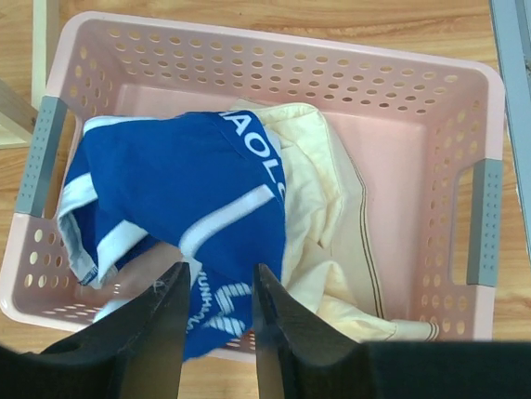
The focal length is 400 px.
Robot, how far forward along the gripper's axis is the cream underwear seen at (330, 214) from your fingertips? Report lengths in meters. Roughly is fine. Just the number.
0.11

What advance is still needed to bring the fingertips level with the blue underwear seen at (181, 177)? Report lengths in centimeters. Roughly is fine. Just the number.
9

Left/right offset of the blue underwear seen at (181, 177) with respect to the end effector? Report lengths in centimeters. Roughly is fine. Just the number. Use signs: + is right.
-3

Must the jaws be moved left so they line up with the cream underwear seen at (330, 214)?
no

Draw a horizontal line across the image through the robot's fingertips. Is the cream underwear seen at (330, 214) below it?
no

